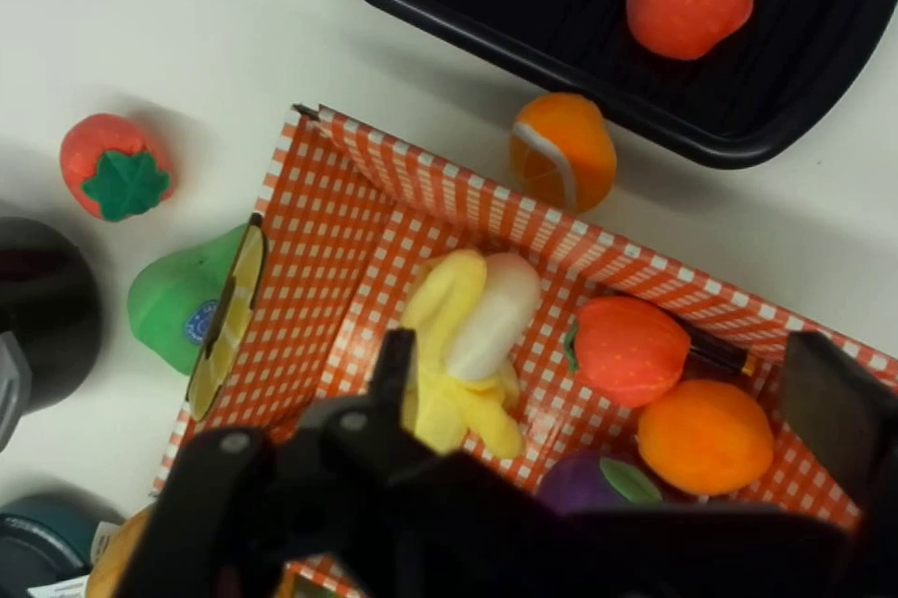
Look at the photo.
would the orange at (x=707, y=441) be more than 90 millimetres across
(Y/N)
N

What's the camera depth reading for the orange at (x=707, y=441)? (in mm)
294 millimetres

